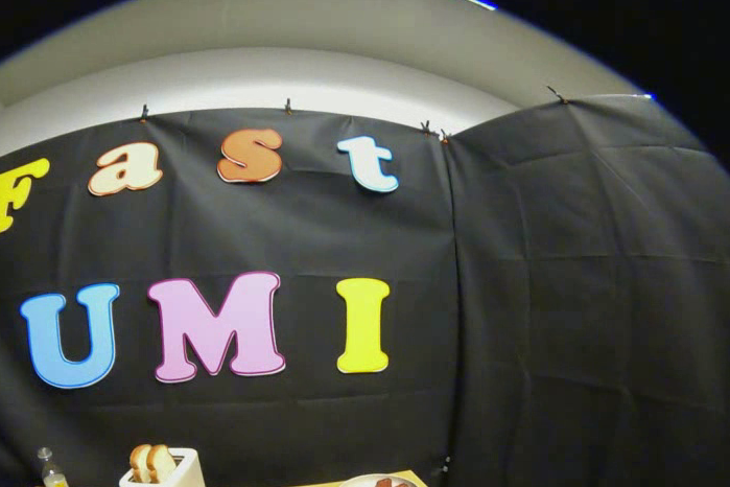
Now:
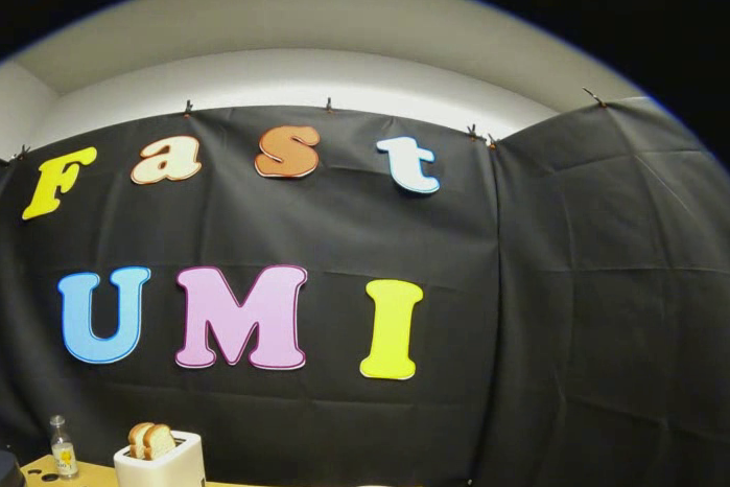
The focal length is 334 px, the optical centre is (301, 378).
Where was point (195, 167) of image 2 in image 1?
[156, 175]
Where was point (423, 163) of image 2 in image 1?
[382, 162]
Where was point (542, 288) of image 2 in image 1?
[500, 277]
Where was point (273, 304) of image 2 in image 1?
[248, 311]
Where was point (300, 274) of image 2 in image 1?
[273, 279]
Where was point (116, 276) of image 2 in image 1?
[83, 295]
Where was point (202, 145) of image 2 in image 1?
[161, 152]
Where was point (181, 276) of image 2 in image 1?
[152, 290]
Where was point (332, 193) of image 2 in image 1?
[296, 196]
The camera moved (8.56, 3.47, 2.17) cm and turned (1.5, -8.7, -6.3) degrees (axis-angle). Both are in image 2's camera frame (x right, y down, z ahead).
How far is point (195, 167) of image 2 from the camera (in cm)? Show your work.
In image 1: (156, 175)
Lens distortion: too large to triangulate
Estimated depth: about 78.2 cm
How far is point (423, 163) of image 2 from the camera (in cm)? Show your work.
In image 1: (382, 162)
Lens distortion: too large to triangulate
Estimated depth: about 81.1 cm
